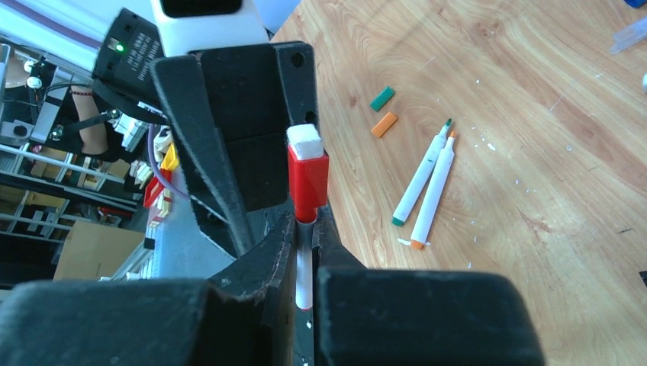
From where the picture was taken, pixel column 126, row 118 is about 1333 mm away.
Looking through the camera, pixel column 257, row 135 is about 189 mm away.
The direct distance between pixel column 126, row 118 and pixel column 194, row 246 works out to 971 mm.
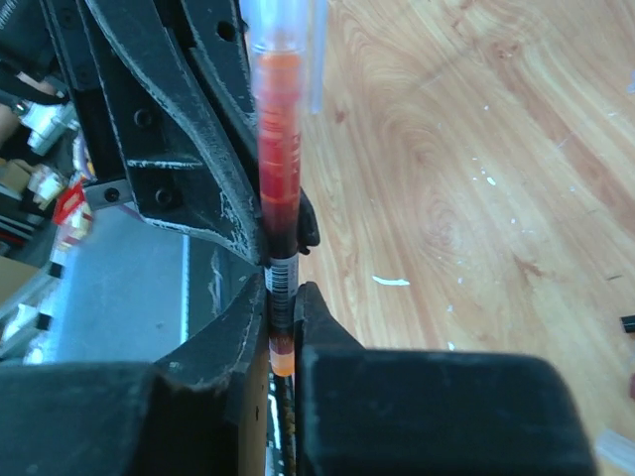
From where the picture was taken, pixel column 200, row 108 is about 120 mm away.
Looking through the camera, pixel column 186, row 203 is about 154 mm away.
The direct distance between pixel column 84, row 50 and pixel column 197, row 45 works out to 44 mm.
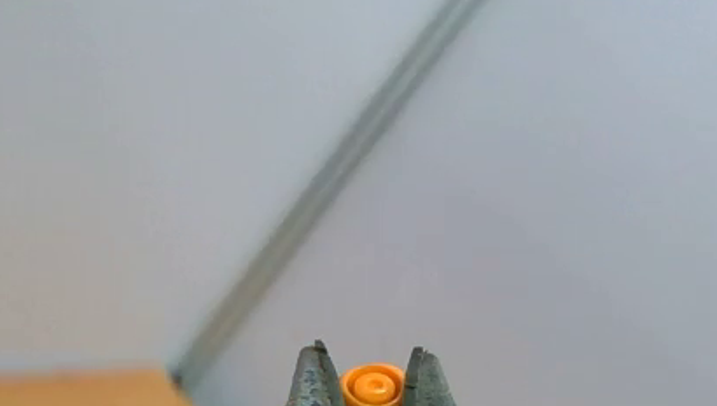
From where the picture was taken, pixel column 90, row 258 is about 746 mm away.
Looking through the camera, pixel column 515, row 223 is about 828 mm away.
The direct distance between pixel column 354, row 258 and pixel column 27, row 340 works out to 368 mm.
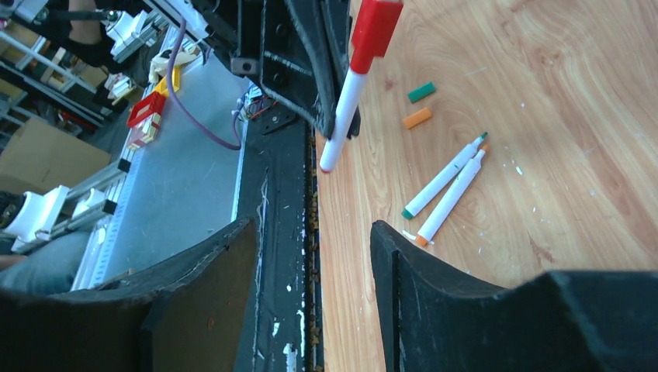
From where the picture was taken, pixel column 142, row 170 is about 728 mm away.
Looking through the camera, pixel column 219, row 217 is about 495 mm away.
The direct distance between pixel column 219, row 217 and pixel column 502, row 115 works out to 390 mm.
